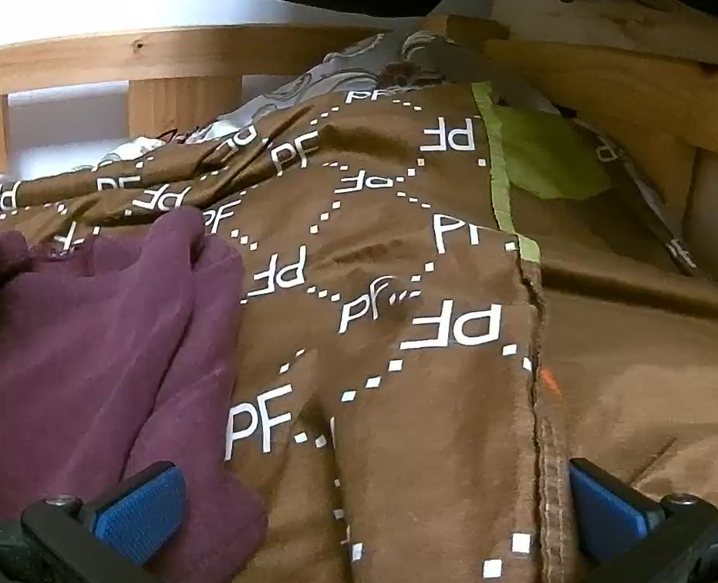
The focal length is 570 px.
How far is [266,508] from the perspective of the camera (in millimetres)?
181

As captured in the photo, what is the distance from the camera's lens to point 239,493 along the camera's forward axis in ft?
0.573

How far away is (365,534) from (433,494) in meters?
0.020

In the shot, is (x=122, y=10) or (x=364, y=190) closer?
(x=364, y=190)

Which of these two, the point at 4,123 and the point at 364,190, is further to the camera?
the point at 4,123

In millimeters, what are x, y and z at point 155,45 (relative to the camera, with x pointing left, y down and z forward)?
(205, -249, 519)

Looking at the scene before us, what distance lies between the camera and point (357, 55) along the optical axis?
0.455 m

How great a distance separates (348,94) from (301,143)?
5.5 centimetres

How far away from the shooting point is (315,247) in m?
0.303

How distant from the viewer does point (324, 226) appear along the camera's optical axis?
308 mm

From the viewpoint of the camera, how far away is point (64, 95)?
533 mm

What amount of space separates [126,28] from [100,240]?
0.364 meters

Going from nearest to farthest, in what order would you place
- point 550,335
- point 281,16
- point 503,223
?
1. point 550,335
2. point 503,223
3. point 281,16

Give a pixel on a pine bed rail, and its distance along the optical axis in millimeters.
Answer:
(56,61), 498 millimeters

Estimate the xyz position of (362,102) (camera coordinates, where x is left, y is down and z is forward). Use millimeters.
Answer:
(-2, -125, 366)

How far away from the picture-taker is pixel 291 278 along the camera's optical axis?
300 millimetres

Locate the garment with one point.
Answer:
(2, 365)

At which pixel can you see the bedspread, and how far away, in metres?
[673, 412], 0.161 metres

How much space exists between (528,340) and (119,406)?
0.429ft

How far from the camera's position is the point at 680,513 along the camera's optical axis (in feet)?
0.263
